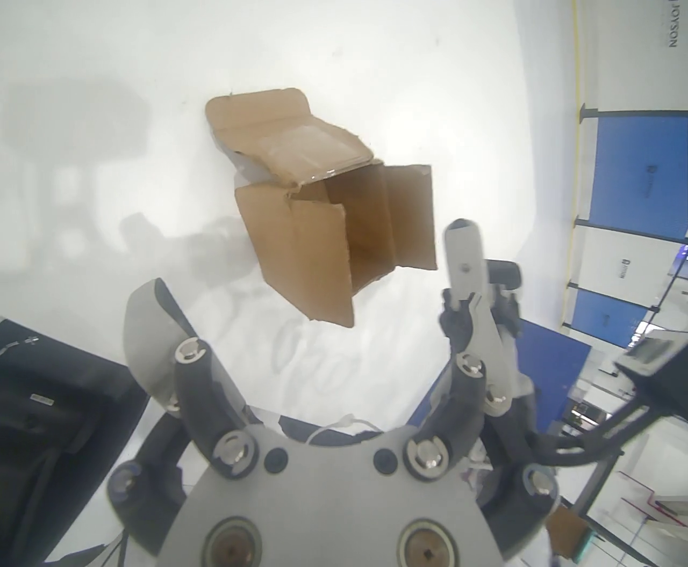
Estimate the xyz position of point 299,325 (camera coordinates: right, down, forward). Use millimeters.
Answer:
(-36, 44, 268)

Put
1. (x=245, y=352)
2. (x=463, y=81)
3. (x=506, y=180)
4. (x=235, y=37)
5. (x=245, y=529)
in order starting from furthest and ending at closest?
(x=506, y=180) > (x=463, y=81) > (x=245, y=352) > (x=235, y=37) > (x=245, y=529)

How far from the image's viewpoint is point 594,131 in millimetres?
2160

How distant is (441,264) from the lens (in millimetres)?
393

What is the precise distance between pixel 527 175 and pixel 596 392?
20.445 feet

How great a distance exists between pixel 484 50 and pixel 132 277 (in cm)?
44.9

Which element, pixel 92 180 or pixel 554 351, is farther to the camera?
pixel 554 351

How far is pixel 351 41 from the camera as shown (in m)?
0.20

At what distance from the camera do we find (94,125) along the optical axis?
0.13 m

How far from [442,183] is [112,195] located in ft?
1.11

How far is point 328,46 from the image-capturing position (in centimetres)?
19.2

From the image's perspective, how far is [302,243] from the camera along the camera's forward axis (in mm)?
145

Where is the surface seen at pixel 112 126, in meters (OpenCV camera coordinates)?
(-0.127, -0.090, 0.137)

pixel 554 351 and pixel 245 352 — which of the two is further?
pixel 554 351

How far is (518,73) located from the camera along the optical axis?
0.35 metres

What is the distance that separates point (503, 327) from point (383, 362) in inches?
9.83

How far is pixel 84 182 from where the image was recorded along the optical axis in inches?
5.46

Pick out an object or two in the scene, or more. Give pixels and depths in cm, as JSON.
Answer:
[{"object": "carton", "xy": [323, 225], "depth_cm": 12.8}]
